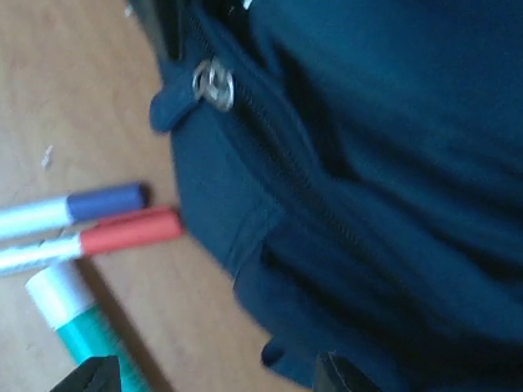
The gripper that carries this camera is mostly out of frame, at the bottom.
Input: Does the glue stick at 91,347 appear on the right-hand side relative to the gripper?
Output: no
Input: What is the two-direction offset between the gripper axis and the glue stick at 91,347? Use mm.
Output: Move 48mm to the left and 58mm down.
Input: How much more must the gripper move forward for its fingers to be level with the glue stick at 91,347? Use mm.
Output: About 74mm along the axis.
